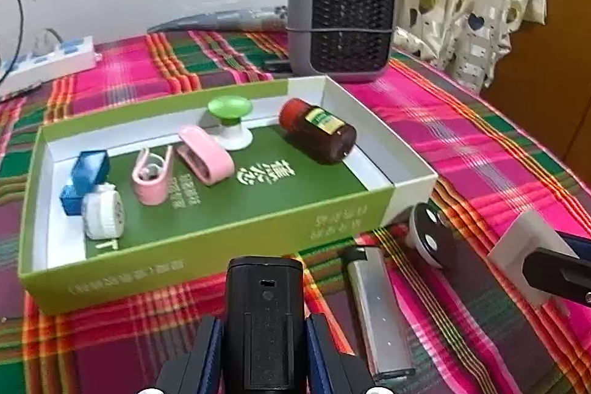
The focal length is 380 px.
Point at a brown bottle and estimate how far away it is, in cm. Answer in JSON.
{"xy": [318, 130], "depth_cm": 25.4}
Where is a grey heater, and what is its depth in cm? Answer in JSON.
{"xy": [341, 16], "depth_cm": 31.6}
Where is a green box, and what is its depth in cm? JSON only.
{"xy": [199, 241], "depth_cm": 17.5}
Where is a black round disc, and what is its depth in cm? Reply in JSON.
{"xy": [430, 234], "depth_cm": 19.8}
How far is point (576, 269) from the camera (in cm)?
11.6
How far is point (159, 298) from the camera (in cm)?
18.7
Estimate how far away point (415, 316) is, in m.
0.185
